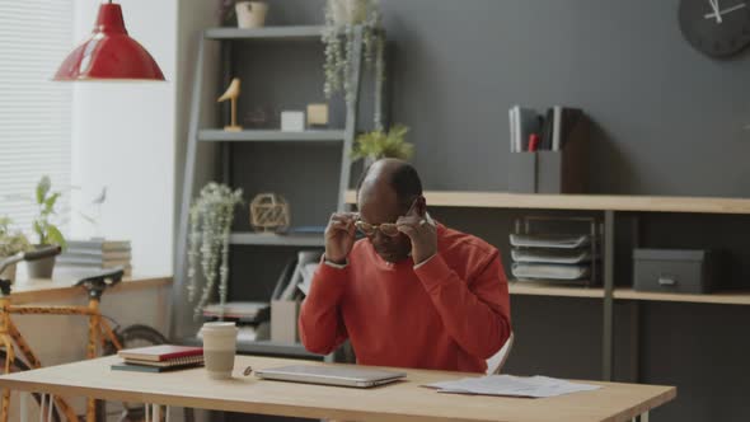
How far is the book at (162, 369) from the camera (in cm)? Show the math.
Edge pixels: (110, 367), (201, 366)
Real span ≈ 23.9 cm
Apparent span = sqrt((201 - 110)^2 + (367 - 366)^2) = 91 px
Focal length ≈ 1150 px
Distance = focal length * real span / apparent span = 1150 * 23.9 / 91 = 302.0 cm
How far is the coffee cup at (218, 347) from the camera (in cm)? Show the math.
Edge pixels: (218, 321), (218, 379)
Real span ≈ 14.4 cm
Apparent span = 379 - 321 = 58 px
Distance = focal length * real span / apparent span = 1150 * 14.4 / 58 = 285.5 cm
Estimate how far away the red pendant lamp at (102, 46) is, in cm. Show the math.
Edge pixels: (52, 77), (165, 78)
Real span ≈ 34.4 cm
Apparent span = sqrt((165 - 52)^2 + (78 - 77)^2) = 113 px
Distance = focal length * real span / apparent span = 1150 * 34.4 / 113 = 350.1 cm
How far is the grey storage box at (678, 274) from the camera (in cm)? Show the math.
Edge pixels: (632, 268), (714, 269)
Real span ≈ 30.0 cm
Apparent span = sqrt((714 - 632)^2 + (269 - 268)^2) = 82 px
Distance = focal length * real span / apparent span = 1150 * 30.0 / 82 = 420.7 cm
